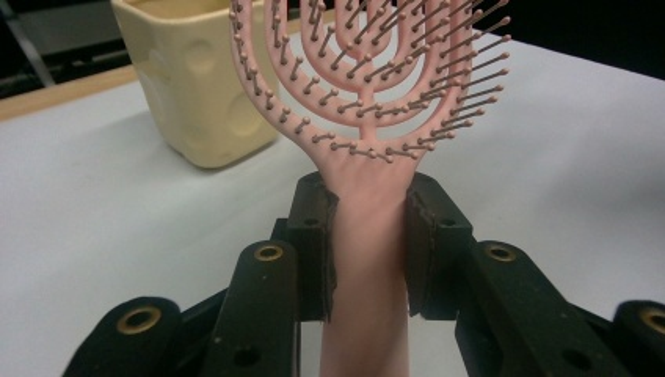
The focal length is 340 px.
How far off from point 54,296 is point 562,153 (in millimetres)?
379

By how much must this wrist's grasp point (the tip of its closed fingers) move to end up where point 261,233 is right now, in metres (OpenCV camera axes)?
(-0.056, 0.021, 0.107)

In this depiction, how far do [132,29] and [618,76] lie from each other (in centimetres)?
51.4

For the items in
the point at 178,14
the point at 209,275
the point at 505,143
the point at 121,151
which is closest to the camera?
the point at 209,275

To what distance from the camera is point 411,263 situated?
8.7 centimetres

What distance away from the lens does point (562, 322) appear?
0.171 ft

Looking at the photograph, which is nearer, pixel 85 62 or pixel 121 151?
pixel 121 151

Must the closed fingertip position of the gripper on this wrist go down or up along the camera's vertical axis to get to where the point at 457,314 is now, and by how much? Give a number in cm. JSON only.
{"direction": "down", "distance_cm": 2.2}

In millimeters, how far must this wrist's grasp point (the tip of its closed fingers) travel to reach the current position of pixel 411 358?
97

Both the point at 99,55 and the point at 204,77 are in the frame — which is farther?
the point at 99,55

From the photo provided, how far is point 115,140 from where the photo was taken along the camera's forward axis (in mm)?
290

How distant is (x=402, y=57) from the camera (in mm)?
86

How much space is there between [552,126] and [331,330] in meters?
0.326

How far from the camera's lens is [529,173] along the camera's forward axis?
271 mm

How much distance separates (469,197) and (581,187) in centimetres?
9.2

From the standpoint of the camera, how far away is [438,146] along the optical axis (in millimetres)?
295

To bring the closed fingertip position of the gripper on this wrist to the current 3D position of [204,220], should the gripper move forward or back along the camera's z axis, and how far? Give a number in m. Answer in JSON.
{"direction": "forward", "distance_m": 0.114}

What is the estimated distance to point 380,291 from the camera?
9.5 centimetres

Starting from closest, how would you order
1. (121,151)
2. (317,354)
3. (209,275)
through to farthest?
(317,354)
(209,275)
(121,151)

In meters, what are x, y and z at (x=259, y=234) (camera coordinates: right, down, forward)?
(-0.047, 0.030, 0.220)

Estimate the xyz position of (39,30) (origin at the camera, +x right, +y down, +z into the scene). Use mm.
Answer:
(-1108, -598, 1281)

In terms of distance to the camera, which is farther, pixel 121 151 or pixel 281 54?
pixel 121 151

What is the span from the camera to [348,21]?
83 millimetres

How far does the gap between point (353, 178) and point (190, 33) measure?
0.511ft

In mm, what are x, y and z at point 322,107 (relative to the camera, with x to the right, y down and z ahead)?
(-3, -20, 85)

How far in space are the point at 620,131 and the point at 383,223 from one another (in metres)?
0.350

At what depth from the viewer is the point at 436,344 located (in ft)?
0.561
